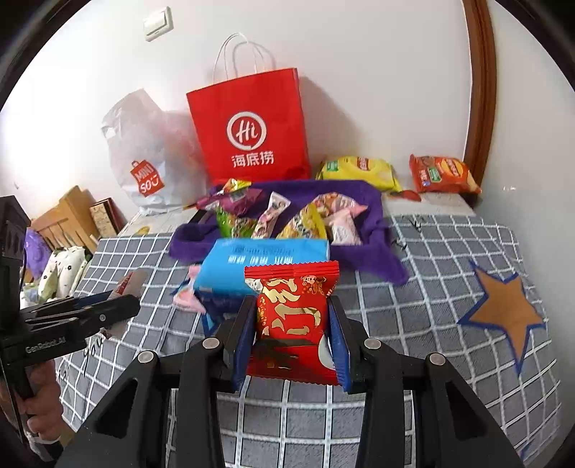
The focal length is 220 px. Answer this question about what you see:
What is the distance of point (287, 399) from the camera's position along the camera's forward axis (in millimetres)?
176

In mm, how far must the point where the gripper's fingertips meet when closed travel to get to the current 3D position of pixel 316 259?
119

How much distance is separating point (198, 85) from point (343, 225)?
485mm

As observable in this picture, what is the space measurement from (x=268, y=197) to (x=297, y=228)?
17.7cm

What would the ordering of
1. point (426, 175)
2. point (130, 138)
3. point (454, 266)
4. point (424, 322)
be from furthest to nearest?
1. point (426, 175)
2. point (130, 138)
3. point (454, 266)
4. point (424, 322)

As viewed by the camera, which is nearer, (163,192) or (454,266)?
(454,266)

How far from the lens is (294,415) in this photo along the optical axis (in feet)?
0.537

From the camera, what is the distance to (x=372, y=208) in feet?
1.157

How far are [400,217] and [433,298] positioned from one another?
17.1 cm

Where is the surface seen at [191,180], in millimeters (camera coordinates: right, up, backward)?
(-242, 155, -477)

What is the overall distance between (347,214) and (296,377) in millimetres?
281

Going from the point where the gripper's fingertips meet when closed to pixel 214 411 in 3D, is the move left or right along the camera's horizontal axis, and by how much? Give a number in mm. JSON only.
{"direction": "left", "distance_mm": 24}

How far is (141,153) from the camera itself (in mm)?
386

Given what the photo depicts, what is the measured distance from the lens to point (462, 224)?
13.07 inches

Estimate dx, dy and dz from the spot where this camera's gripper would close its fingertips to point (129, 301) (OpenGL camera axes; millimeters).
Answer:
(-130, -8, -8)

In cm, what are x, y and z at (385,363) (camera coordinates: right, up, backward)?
(3.3, -4.2, -6.5)

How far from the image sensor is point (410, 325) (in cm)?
22.1

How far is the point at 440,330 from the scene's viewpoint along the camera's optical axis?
20.4 cm

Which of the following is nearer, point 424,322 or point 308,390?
point 308,390

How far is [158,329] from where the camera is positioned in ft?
0.832

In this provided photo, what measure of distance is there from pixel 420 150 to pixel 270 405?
0.623 m

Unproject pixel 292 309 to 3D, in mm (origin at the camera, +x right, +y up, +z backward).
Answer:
(0, -31, -103)

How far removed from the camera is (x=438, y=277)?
0.262 metres

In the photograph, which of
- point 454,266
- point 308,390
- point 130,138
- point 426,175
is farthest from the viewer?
point 426,175

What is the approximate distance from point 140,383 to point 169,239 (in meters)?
0.406

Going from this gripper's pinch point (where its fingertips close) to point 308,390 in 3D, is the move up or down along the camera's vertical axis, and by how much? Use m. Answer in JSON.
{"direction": "down", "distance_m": 0.106}
